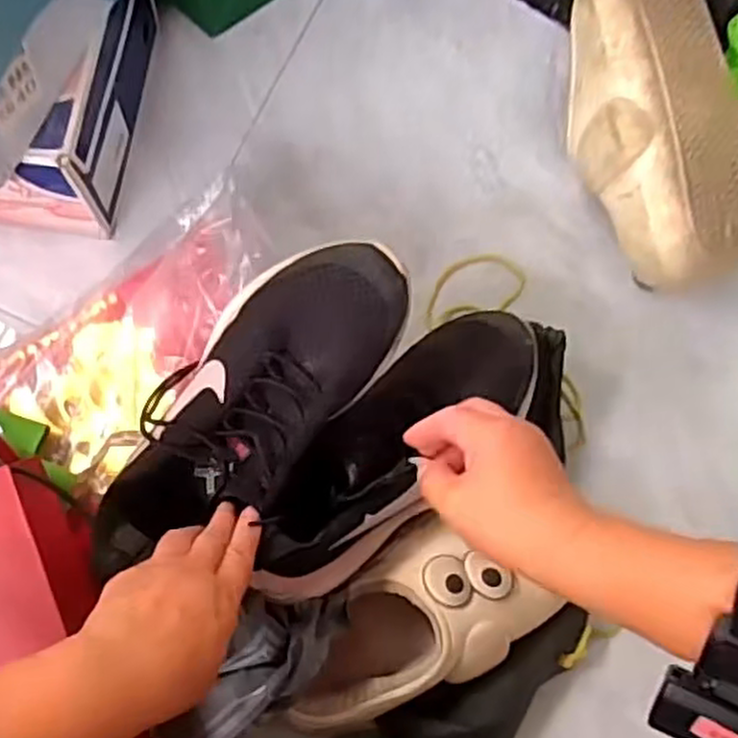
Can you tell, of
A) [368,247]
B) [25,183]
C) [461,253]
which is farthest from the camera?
[461,253]

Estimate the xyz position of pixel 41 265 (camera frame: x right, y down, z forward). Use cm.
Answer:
(-31.3, -9.3, 70.5)

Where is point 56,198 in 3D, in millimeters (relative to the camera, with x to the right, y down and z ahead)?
(-265, -138, 635)

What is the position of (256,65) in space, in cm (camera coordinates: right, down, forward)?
(-11.1, -27.0, 74.6)

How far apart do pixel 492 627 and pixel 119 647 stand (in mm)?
283

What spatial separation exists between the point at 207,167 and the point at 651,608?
0.541m

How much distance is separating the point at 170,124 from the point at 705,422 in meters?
0.533

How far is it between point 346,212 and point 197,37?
0.222m

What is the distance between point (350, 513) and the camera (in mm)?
485

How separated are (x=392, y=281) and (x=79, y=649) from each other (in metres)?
0.284

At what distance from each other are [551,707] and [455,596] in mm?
150

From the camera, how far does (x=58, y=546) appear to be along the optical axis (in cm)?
43.8

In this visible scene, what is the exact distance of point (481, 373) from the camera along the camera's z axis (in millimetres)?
543

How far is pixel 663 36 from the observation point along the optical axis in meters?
0.637

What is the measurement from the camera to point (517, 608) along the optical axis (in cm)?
53.2

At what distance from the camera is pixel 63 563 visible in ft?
1.426

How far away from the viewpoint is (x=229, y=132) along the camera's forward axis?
0.726 meters

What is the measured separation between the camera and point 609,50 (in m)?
0.632

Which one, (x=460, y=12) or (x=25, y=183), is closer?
(x=25, y=183)

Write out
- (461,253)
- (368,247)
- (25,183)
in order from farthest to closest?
(461,253), (25,183), (368,247)

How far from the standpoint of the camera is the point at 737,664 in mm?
333

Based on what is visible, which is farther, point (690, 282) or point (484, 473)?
point (690, 282)

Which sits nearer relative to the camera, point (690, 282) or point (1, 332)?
point (690, 282)
